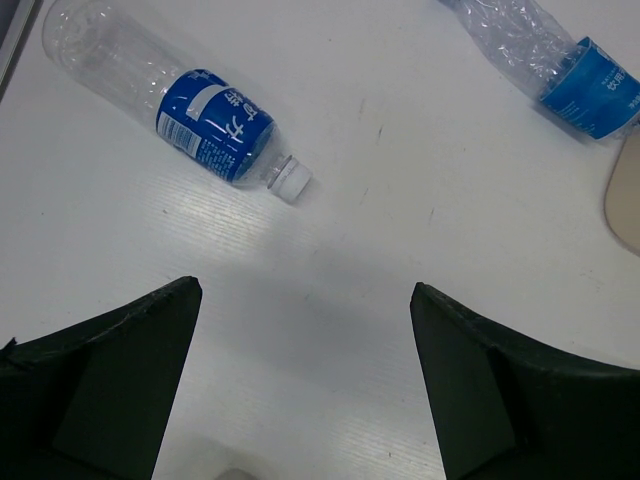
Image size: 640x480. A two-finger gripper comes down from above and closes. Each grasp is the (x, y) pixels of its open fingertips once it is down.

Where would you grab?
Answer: [[211, 189], [271, 103]]

